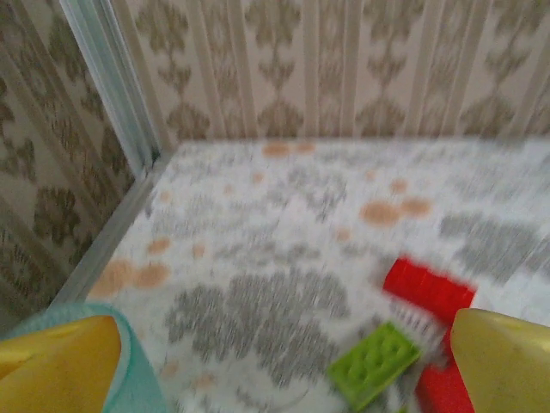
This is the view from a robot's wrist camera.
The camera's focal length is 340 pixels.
1. To check whether a tray fits between them, you run a ruler from the teal cup at (138, 379) toward the green lego at (374, 364). Which way in the picture does it point, left or right?
right
2. Reading this photo right to left, which comes first, the green lego at (374, 364) or the teal cup at (138, 379)?
the green lego
3. Swinging the camera right or left: which one points it more at the red lego at (427, 288)?
right
4. Which image half, left or right, should the arm drop a lid in so it is on the other side from the red lego at (427, 288)?
left
5. If you scatter-plot the objects' pixel coordinates on matplotlib's default y-up axes without inverting them, which of the red lego at (427, 288) or the green lego at (374, 364) is plotted lower?
the red lego
